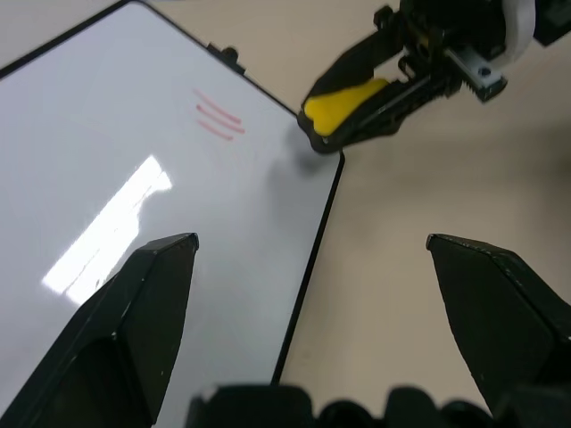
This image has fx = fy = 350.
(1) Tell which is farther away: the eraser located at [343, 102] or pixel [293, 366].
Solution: The eraser located at [343, 102]
